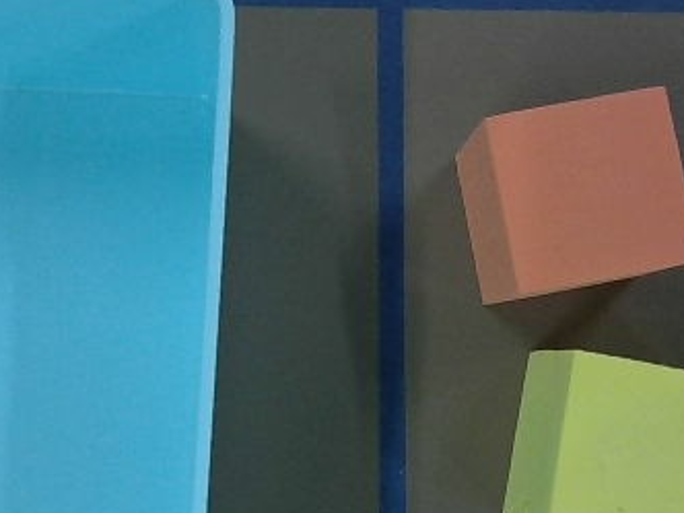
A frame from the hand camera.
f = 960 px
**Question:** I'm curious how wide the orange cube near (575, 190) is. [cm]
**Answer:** Maybe 7.8 centimeters.

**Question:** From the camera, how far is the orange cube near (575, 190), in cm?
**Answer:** Roughly 31.8 centimeters from the viewpoint.

